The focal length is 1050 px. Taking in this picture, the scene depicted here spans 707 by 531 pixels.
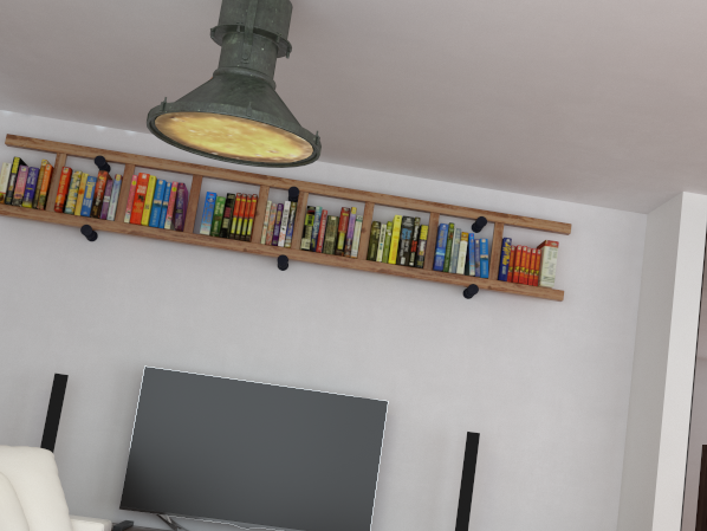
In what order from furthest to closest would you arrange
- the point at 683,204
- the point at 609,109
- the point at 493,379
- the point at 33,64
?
1. the point at 493,379
2. the point at 683,204
3. the point at 33,64
4. the point at 609,109

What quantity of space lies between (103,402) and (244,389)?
0.75 meters

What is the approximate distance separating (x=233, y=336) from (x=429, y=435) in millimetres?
1153

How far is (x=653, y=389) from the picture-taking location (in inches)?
206

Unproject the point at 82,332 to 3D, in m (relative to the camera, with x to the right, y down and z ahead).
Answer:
(-1.39, 0.35, 5.47)

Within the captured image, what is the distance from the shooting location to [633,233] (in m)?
5.74

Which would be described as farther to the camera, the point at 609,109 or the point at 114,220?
the point at 114,220

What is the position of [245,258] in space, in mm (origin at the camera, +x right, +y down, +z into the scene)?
(-570, -37, 5588)

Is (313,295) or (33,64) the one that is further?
(313,295)

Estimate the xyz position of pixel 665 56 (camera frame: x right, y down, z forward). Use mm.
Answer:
(1102, -740, 3662)

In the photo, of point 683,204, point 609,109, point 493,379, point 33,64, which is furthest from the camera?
point 493,379

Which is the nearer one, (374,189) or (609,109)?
(609,109)

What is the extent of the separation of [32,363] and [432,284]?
211cm

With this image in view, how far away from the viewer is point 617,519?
5472mm

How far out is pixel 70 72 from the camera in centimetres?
485

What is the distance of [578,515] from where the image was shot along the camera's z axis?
5466mm

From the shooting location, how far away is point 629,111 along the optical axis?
14.0 feet

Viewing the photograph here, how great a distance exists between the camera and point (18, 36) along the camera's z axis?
4.48 meters

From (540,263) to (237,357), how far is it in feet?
5.49

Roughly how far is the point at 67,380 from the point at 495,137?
249 centimetres

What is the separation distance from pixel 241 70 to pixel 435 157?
80.5 inches

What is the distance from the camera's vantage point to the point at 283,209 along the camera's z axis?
552 cm

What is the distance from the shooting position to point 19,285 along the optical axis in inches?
216
